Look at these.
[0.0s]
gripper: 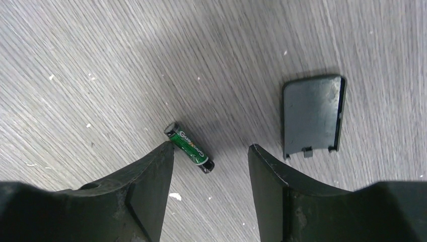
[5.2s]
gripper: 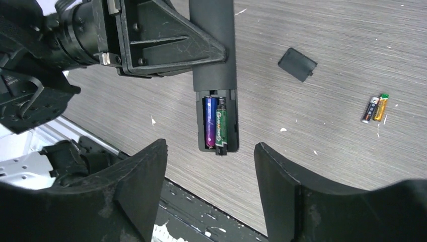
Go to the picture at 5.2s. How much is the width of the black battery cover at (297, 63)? 40 millimeters.
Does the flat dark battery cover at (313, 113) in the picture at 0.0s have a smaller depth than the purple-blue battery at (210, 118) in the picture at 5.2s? Yes.
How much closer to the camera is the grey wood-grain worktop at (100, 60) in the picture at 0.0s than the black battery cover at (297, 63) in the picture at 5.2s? 257 millimeters.
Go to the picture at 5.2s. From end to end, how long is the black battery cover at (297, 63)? 60 millimeters.
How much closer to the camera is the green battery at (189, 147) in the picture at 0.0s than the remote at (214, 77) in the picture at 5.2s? 38 millimeters.
